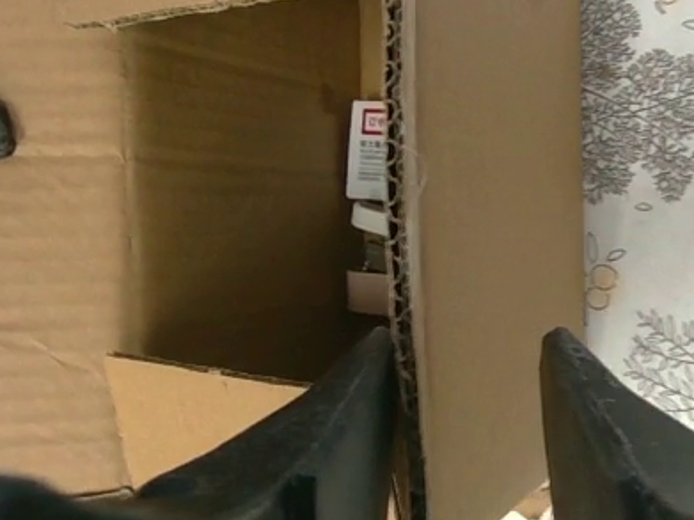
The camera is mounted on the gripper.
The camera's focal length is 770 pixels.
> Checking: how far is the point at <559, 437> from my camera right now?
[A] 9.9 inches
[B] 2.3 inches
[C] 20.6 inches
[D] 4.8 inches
D
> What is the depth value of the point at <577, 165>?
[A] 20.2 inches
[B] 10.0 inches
B
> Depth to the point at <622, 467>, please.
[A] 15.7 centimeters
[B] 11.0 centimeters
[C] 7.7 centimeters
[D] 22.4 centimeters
C
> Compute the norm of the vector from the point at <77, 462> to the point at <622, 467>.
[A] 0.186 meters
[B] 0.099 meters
A
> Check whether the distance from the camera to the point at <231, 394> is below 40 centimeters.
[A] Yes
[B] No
A
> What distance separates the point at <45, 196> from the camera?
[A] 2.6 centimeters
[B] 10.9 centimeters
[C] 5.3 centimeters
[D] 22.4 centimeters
D
